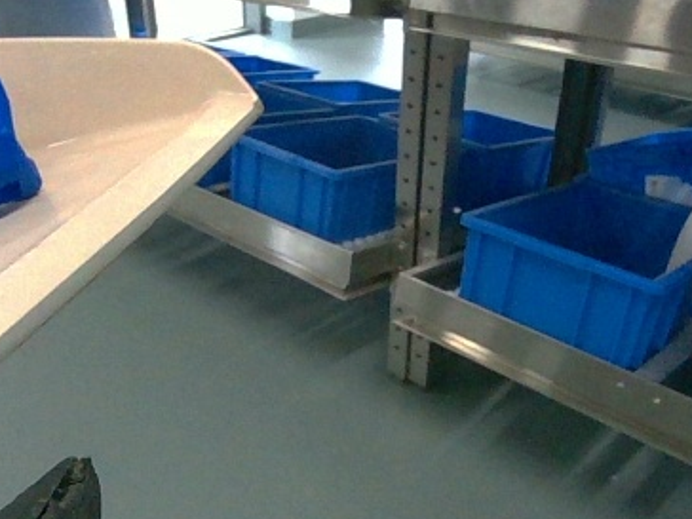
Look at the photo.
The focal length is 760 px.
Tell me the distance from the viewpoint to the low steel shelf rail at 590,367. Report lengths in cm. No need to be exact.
119cm

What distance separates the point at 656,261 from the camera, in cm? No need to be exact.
151cm

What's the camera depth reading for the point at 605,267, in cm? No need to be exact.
112cm

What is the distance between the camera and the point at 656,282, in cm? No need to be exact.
110cm

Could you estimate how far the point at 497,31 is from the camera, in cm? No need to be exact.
110cm

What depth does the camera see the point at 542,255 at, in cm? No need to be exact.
122cm

